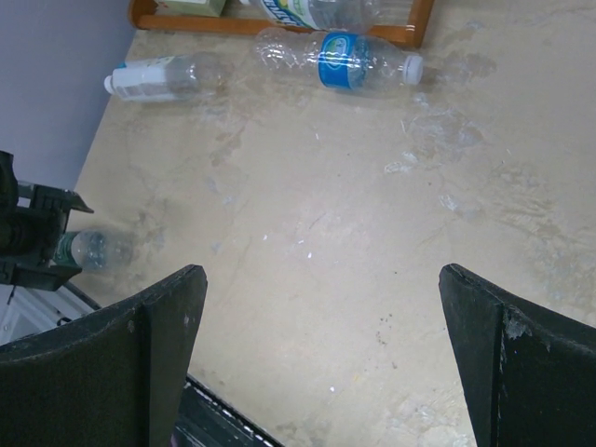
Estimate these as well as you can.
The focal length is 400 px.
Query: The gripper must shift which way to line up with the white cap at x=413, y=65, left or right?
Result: right
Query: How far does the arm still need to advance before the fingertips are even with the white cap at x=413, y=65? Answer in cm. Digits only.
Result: 34.3
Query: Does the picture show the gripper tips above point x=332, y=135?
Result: no
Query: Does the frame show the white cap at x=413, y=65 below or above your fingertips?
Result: above
